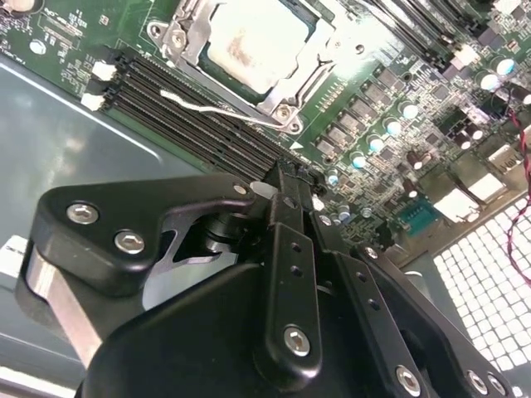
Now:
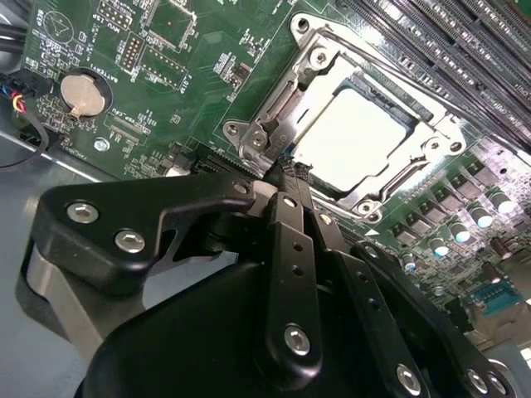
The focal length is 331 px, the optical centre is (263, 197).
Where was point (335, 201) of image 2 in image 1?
[255, 106]
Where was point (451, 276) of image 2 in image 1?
[377, 196]
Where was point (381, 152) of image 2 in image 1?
[289, 51]
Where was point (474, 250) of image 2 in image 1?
[393, 166]
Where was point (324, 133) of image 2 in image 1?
[235, 29]
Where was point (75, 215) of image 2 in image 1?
on the gripper
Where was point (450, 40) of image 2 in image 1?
out of view
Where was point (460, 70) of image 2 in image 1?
out of view
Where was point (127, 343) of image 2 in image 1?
on the gripper
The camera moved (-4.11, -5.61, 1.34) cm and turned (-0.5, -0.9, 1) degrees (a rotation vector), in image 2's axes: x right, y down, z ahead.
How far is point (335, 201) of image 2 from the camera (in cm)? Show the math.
In image 1: (255, 106)
Lens distortion: small
With the camera's turn undone = (255, 106) rotated by (0.5, 0.9, -1) degrees = (259, 103)
Disparity in y = 103 - 201 = -98 px
Pixels from centre = 103 - 197 = -94 px
Depth = (focal length * move down - pixels from centre * move ahead) / disparity = (331 * (-5.61) - (-94) * 1.34) / (-98) = (-1856.91 - (-125.96)) / (-98) = -1730.95 / (-98) = 17.7 cm
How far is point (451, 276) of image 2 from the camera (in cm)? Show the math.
In image 1: (377, 196)
Lens distortion: small
With the camera's turn undone = (377, 196) rotated by (0.5, 0.9, -1) degrees = (383, 191)
Disparity in y = 191 - 276 = -85 px
Pixels from centre = 191 - 197 = -6 px
Depth = (focal length * move down - pixels from centre * move ahead) / disparity = (331 * (-5.61) - (-6) * 1.34) / (-85) = (-1856.91 - (-8.04)) / (-85) = -1848.87 / (-85) = 21.8 cm
